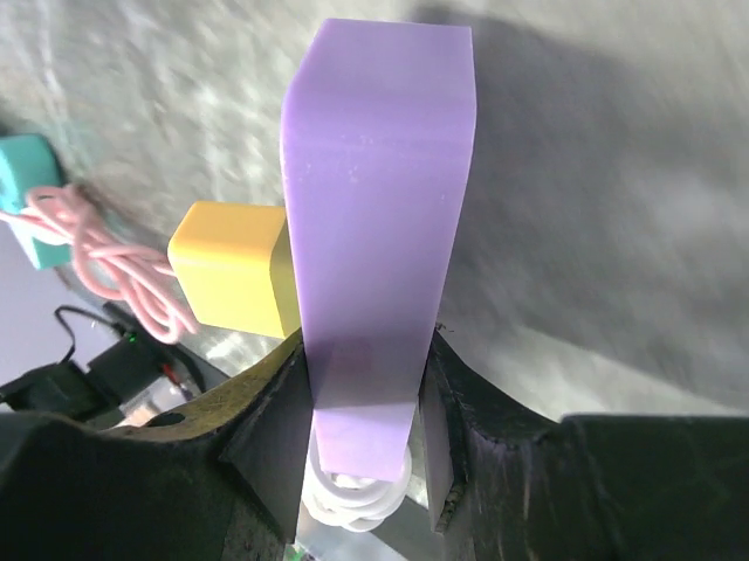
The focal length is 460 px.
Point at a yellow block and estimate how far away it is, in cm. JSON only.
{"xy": [232, 282], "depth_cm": 13.5}
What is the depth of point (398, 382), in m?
0.12
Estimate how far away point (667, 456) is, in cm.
3.2
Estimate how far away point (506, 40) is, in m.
0.10
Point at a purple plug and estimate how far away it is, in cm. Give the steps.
Position in the image: (377, 223)
Opposite edges: (292, 246), (449, 256)
Apparent size = √((449 - 292)² + (256 - 246)²) = 157 px
True size ≈ 2.9 cm
Depth = focal length × true size / apparent size = 460 × 2.9 / 157 = 8.5 cm
